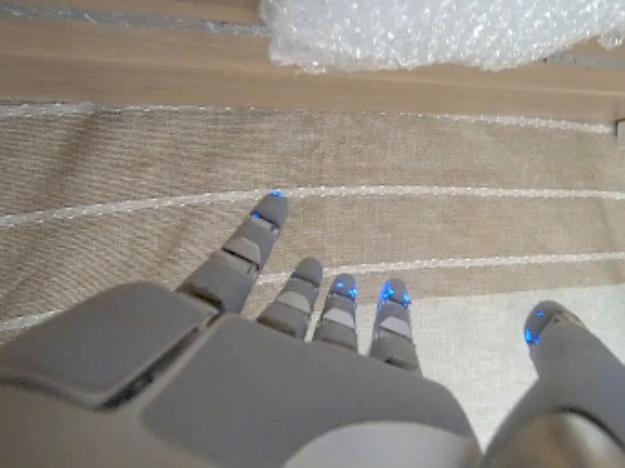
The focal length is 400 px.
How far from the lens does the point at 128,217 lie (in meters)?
0.533

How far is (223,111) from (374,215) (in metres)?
0.241

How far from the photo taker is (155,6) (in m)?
0.236

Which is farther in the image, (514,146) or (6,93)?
(514,146)

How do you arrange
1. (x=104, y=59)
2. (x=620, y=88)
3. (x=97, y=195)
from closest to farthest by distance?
(x=104, y=59)
(x=620, y=88)
(x=97, y=195)

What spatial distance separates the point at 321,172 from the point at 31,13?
1.193 ft

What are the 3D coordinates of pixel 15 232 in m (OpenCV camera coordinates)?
(-0.328, -0.001, 0.512)

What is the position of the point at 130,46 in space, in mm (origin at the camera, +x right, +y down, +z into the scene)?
(-123, -119, 306)

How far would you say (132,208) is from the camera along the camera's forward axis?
533mm

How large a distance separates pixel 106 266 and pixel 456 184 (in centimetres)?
49.5

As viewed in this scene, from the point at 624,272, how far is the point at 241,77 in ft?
2.550

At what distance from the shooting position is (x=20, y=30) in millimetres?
278

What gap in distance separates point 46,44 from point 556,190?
2.301ft

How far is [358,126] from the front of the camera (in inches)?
22.63

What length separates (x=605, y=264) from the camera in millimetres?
702

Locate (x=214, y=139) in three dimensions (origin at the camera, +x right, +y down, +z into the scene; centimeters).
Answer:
(-11.9, -11.0, 53.9)

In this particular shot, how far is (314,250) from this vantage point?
58.5 centimetres

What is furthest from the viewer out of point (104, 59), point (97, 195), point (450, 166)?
point (450, 166)

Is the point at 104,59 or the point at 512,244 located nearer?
the point at 104,59

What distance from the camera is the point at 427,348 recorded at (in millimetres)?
643

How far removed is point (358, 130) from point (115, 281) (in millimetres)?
361

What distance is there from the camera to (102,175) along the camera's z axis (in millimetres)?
521

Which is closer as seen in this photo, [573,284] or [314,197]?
[314,197]
